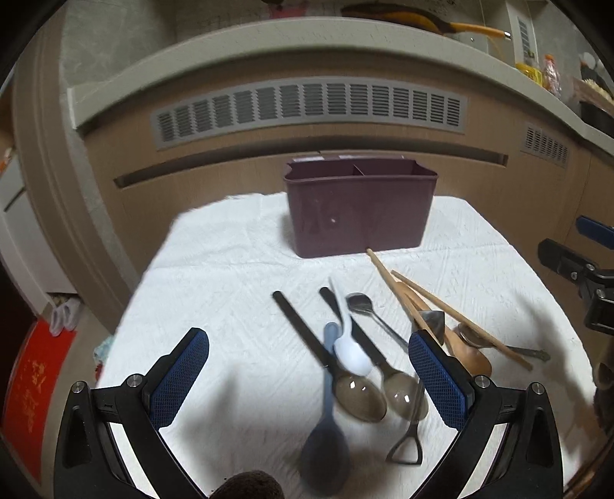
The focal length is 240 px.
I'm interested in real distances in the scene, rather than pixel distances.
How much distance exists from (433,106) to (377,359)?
16.38 inches

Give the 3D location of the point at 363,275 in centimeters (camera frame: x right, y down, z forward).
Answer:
(6.5, 1.9, 26.9)

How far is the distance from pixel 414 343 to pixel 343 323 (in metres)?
0.122

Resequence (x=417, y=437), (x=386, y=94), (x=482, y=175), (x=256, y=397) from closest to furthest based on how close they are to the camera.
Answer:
(x=417, y=437)
(x=256, y=397)
(x=386, y=94)
(x=482, y=175)

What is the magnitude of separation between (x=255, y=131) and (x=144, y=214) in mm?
308

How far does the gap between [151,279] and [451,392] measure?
1.153 ft

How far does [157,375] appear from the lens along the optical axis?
2.59 inches

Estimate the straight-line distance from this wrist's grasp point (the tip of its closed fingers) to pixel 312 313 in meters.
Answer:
0.104

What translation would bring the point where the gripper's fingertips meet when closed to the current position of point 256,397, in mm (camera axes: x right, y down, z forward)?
(-41, 77, 35)

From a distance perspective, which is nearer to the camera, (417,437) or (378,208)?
(417,437)

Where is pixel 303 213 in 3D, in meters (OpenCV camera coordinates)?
(-0.005, -0.051, 0.259)

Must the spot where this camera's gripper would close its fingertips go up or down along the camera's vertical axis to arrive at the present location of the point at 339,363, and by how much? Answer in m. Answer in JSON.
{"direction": "down", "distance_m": 0.053}

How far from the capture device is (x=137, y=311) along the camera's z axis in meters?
0.239

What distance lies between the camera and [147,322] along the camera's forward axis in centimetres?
22.6

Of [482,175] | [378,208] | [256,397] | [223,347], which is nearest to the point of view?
[256,397]

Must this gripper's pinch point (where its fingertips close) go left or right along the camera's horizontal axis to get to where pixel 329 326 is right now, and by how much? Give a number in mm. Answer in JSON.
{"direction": "right", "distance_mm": 21}

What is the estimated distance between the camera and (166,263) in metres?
0.308

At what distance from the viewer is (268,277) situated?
0.908ft

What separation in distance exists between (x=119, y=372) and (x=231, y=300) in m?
0.161

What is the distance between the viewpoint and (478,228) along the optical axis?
33.4 centimetres

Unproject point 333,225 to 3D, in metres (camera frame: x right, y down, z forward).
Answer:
(0.030, -0.039, 0.272)

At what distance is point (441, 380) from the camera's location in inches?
2.80

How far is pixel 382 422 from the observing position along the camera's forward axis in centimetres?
14.2

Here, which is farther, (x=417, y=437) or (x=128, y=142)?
(x=128, y=142)

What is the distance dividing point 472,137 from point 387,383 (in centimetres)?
47.1

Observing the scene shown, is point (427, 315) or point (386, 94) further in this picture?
point (386, 94)

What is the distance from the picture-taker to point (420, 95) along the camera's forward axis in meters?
0.304
